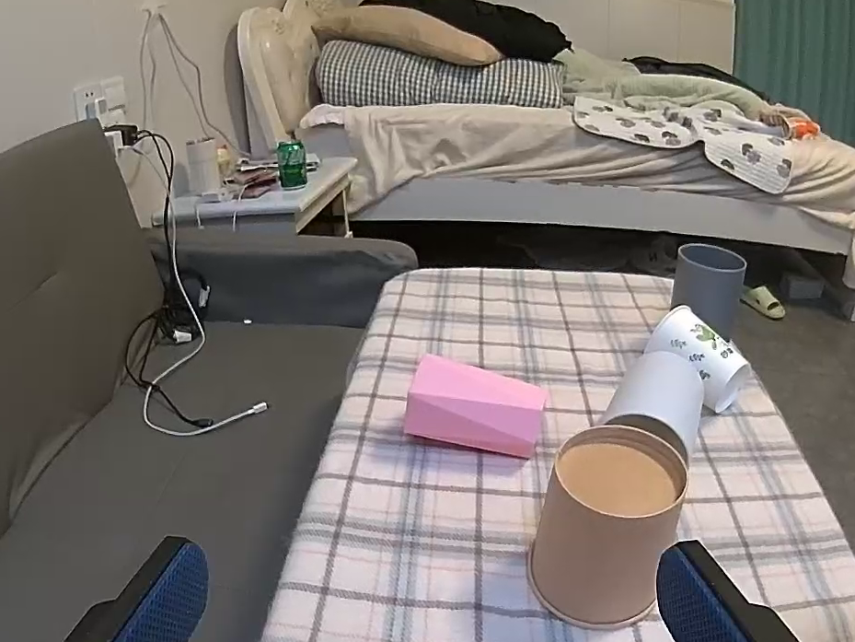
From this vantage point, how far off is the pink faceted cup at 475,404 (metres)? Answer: It's roughly 0.400 metres from the lens.
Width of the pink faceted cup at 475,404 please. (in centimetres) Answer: Around 5.8 centimetres, I'd say.
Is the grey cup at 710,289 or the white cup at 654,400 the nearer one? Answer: The white cup is closest.
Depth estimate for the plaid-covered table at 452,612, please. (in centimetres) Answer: That's 31.0 centimetres.
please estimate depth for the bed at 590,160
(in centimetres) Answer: Around 152.9 centimetres.
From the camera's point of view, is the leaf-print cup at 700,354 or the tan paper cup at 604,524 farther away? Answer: The leaf-print cup, by depth.
